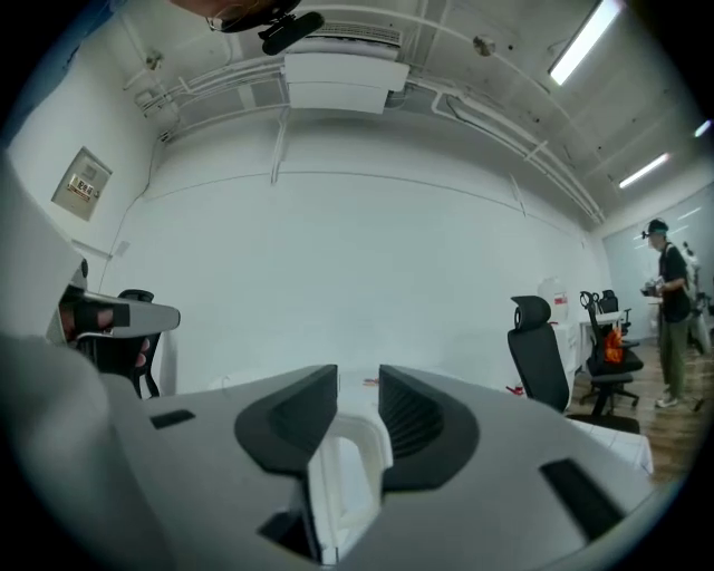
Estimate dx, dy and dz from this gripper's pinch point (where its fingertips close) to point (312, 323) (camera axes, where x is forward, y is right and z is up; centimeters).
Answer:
(81.9, -25.8, -18.4)

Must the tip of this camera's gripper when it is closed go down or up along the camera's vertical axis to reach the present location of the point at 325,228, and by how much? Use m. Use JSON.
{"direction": "up", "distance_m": 0.402}

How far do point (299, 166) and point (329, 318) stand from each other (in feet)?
3.775

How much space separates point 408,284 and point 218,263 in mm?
1248

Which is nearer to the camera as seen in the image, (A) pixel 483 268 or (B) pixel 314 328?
(B) pixel 314 328

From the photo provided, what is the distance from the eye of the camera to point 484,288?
1125 mm

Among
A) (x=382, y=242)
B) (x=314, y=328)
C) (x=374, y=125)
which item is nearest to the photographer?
(x=314, y=328)

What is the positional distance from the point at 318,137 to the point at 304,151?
0.223m

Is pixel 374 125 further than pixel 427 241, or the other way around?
pixel 374 125

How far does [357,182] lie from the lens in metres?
1.146

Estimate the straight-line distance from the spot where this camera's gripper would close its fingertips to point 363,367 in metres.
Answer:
0.914

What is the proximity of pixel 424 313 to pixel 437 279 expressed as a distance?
25.7cm

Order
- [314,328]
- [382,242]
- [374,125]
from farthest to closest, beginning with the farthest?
[374,125]
[382,242]
[314,328]

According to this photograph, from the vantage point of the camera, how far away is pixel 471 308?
1.077 metres

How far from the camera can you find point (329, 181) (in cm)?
111.9

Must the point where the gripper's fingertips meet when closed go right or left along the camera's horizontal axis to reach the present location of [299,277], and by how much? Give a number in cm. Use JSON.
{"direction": "left", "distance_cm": 34.8}

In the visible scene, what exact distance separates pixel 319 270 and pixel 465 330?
3.475 feet

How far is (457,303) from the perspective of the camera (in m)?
1.067

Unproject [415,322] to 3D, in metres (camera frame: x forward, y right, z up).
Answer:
(1.002, 0.347, -0.252)

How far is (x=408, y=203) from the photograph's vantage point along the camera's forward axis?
3.833ft

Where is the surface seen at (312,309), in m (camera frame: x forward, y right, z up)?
(0.942, -0.267, -0.156)

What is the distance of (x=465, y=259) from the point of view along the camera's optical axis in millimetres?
1146

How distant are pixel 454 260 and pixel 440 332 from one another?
530 mm

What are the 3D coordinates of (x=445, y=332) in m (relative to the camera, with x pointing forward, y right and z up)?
(1.015, 0.566, -0.333)

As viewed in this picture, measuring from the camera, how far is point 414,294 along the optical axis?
103.6cm

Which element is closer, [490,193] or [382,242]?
[382,242]

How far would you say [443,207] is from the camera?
1.209 m
